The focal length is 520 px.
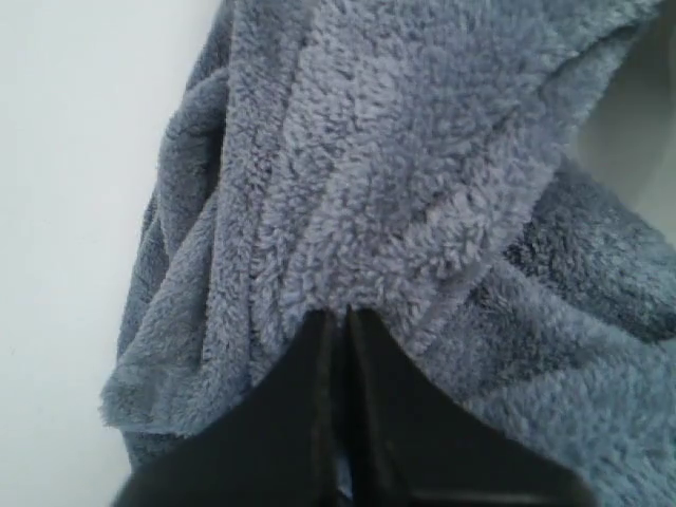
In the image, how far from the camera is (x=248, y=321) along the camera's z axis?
5.07 inches

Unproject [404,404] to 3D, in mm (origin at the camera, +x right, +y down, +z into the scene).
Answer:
(10, 25, 76)

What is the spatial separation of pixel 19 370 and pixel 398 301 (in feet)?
0.909

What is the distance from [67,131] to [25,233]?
0.214 ft

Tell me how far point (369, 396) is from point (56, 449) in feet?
0.963

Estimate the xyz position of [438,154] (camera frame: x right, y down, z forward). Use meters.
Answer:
(0.024, -0.017, 0.121)

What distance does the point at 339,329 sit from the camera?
10.9cm

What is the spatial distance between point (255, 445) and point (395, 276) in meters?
0.066

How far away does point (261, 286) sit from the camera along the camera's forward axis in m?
0.127

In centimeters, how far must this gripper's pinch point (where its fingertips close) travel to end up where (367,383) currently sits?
3.8

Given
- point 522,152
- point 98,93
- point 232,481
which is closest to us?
point 232,481

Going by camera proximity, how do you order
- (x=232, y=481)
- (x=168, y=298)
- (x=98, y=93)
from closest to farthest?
1. (x=232, y=481)
2. (x=168, y=298)
3. (x=98, y=93)

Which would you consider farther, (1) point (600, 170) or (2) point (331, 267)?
(1) point (600, 170)

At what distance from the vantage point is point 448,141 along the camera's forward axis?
0.395ft

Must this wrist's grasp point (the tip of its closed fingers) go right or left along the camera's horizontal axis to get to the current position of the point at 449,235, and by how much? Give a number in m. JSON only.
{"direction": "right", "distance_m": 0.025}

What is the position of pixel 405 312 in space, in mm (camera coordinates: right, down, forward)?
(16, 20, 123)

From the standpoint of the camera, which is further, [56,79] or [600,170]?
[56,79]

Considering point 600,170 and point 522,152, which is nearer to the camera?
point 522,152

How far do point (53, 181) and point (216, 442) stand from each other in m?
0.267

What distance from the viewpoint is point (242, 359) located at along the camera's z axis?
127 millimetres

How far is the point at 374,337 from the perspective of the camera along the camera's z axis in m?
0.099

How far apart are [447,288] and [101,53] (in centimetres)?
22.9

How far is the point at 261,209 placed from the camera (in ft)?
0.426

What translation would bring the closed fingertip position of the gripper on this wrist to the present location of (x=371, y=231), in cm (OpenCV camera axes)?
(0.7, -3.1, 0.2)

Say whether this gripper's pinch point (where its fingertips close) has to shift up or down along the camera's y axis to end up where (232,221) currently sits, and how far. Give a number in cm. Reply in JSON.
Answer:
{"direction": "up", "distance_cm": 3.4}

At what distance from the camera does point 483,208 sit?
0.120 m

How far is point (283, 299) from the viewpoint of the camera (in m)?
0.123
